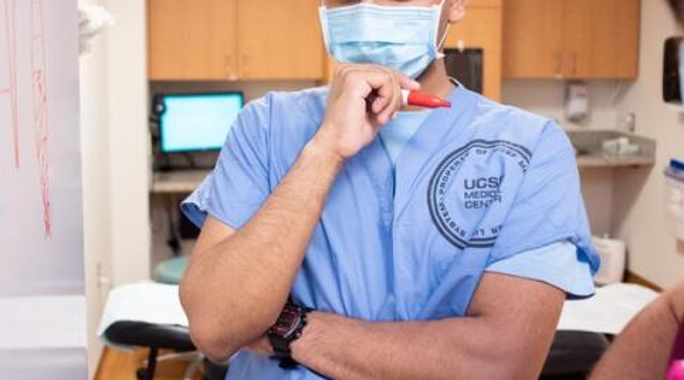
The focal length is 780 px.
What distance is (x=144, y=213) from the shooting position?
12.9 feet

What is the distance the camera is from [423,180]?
1.08 metres

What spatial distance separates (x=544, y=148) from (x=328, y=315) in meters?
0.38

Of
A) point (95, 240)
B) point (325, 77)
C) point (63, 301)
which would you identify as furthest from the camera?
point (325, 77)

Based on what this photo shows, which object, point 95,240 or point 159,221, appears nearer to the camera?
point 95,240

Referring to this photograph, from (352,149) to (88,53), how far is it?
233 centimetres

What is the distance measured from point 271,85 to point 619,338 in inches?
147

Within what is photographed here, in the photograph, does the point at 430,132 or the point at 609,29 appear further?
the point at 609,29

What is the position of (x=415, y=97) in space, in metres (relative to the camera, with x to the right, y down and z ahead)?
(0.10, -0.13, 1.08)

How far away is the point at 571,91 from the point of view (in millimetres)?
4742

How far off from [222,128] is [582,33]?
2117mm

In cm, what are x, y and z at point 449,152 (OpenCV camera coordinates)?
(15, -5, 110)

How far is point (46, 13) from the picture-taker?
3.47 feet

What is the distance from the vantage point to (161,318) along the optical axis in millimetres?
2330

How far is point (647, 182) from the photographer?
4.55 m

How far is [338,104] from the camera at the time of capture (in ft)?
3.40

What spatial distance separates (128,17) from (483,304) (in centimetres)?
320

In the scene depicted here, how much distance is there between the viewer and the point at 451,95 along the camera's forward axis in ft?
3.83

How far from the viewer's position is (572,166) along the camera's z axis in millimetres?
1109

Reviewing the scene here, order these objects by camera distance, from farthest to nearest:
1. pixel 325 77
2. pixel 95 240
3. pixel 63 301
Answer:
pixel 325 77, pixel 95 240, pixel 63 301

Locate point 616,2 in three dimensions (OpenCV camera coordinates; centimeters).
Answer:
(158, -108, 446)

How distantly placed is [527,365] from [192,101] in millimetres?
3272

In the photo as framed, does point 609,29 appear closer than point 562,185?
No
